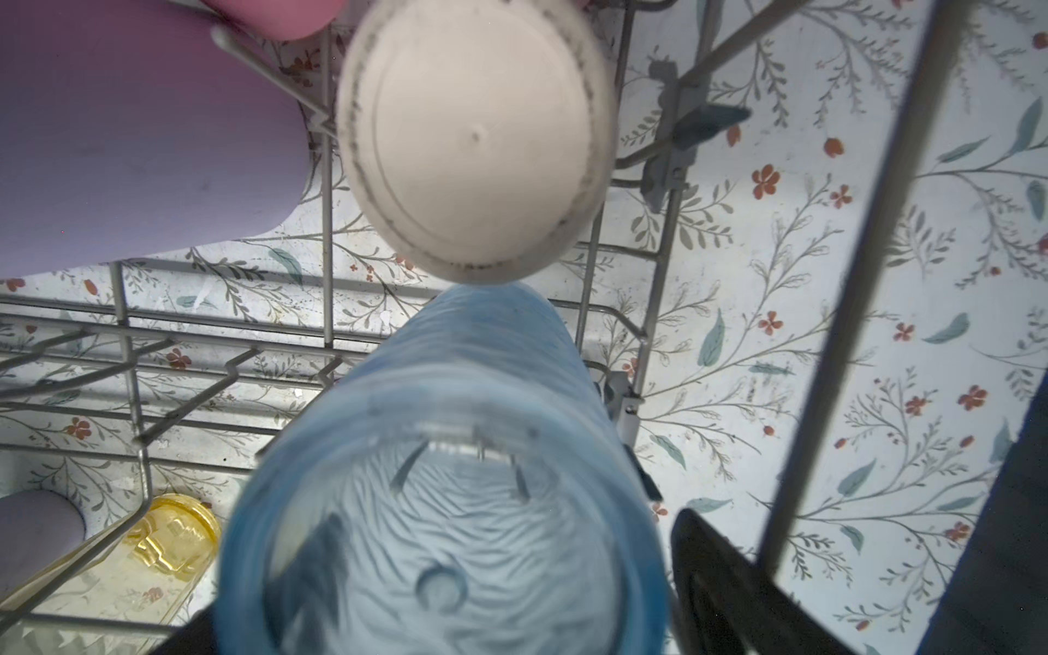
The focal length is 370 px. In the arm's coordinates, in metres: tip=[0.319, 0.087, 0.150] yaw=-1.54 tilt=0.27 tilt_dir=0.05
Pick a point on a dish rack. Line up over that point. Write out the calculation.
Dish rack: at (340, 346)
Where the gripper would land: (502, 358)
Offset right in the picture ≈ -0.102 m
Offset up in the picture ≈ 0.007 m
Picture right, in the arm's axes = (cos(yaw), sin(yaw)) = (cos(-1.54), sin(-1.54)) = (0.031, -1.000)
Picture up, in the arm's axes = (-sin(yaw), cos(yaw)) = (1.000, 0.031)
Move = offset right × picture right + offset up × picture up = -0.102 × (0.031, -1.000) + 0.007 × (1.000, 0.031) = (0.004, 0.102) m
Goal = tip + move = (0.319, 0.087) + (0.004, 0.102) = (0.323, 0.189) m
Distance to move = √(0.004² + 0.102²) = 0.102 m
Lined up before moving (within 0.02 m)? 0.102 ≥ 0.02, so no
